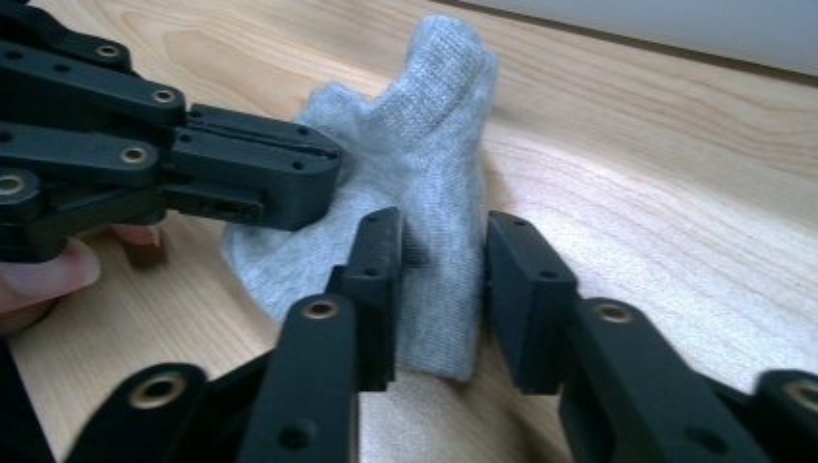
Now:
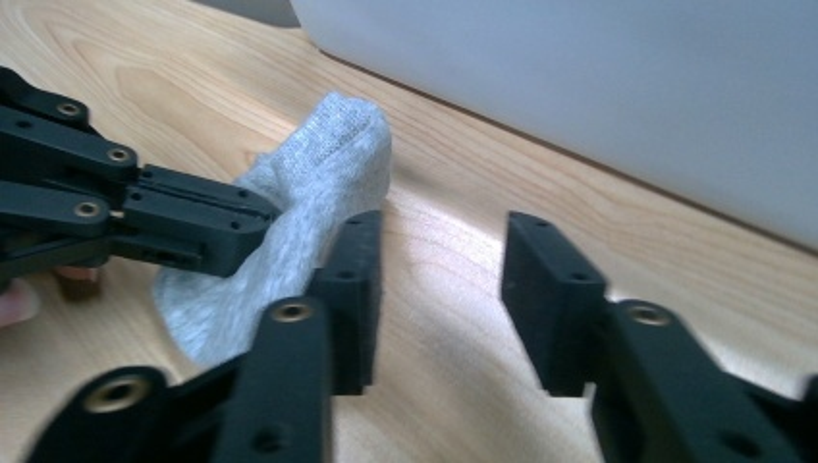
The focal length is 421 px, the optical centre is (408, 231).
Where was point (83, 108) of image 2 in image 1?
[123, 50]
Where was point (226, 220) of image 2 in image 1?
[287, 161]
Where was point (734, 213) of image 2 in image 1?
out of view
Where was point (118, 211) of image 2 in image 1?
[170, 161]
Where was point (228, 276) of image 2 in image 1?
[298, 230]
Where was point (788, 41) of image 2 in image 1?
out of view
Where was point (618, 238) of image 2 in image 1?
[777, 152]
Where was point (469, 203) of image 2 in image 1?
[568, 129]
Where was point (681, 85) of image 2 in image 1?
out of view
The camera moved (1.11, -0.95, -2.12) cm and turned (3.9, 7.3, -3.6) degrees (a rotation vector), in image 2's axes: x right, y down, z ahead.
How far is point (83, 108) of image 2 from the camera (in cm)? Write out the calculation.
Match in image 1: (123, 50)
Lens distortion: small
With the camera's turn undone = (123, 50) rotated by (-3.9, -7.3, 3.6) degrees = (60, 47)
Shift in y = 47 − 108 = -61 px
Pixels from centre = 47 − 231 = -184 px
Depth = (focal length × move down − pixels from centre × move ahead) ÷ shift = (421 × (-0.95) − (-184) × (-2.12)) ÷ (-61) = (-399.95 − 390.08) ÷ (-61) = -790.03 ÷ (-61) = 13.0 cm
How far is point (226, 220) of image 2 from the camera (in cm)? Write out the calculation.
Match in image 1: (287, 161)
Lens distortion: small
With the camera's turn undone = (287, 161) rotated by (-3.9, -7.3, 3.6) degrees = (232, 178)
Shift in y = 178 − 220 = -42 px
Pixels from centre = 178 − 231 = -53 px
Depth = (focal length × move down − pixels from centre × move ahead) ÷ shift = (421 × (-0.95) − (-53) × (-2.12)) ÷ (-42) = (-399.95 − 112.36) ÷ (-42) = -512.31 ÷ (-42) = 12.2 cm
